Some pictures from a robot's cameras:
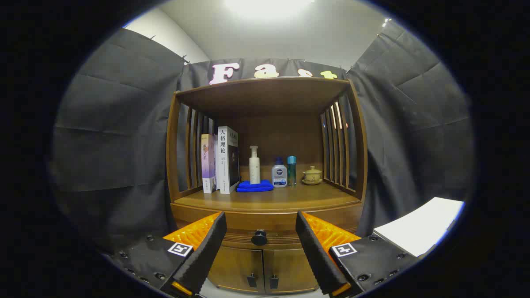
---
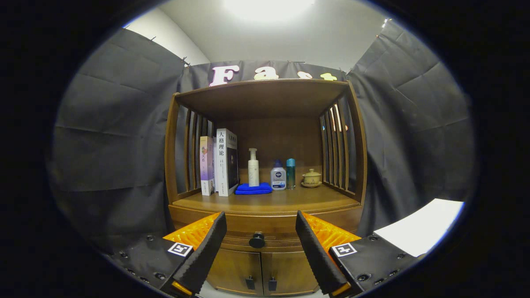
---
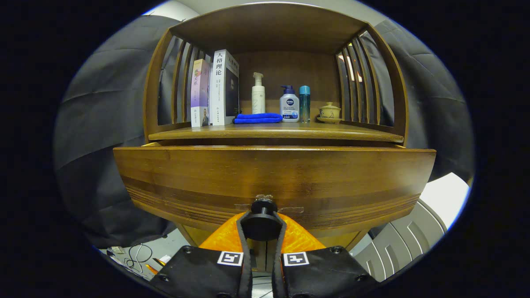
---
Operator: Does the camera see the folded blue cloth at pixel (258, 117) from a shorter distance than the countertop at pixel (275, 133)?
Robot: no
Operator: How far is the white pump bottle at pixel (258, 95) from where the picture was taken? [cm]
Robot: It's about 43.2 cm away.
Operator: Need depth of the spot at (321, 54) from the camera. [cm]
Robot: 45.0 cm from the camera.
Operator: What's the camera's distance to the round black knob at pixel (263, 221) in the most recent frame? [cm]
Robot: The camera is 10.3 cm from the round black knob at pixel (263, 221) in the most recent frame.
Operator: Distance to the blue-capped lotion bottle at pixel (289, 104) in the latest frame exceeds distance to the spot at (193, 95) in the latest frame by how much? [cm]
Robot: 7.5 cm behind.
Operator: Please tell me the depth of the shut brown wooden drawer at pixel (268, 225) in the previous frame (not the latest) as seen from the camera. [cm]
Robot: Its depth is about 29.6 cm.
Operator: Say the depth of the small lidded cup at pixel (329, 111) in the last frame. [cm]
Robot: 41.9 cm or so.
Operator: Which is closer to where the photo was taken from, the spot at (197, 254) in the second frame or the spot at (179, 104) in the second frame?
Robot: The spot at (197, 254) in the second frame sits closer.
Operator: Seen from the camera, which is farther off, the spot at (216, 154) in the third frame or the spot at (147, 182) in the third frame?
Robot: The spot at (147, 182) in the third frame sits farther back.
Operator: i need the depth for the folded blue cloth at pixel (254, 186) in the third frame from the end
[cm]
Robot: About 50.9 cm.
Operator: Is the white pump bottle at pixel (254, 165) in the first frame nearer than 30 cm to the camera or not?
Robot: no
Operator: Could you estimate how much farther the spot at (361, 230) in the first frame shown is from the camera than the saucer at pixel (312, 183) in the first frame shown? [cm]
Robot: I'd say 22.6 cm.
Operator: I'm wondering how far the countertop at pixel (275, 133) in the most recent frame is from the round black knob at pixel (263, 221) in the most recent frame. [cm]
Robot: Best guess: 15.4 cm.
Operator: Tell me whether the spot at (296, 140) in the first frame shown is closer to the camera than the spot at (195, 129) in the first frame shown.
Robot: no
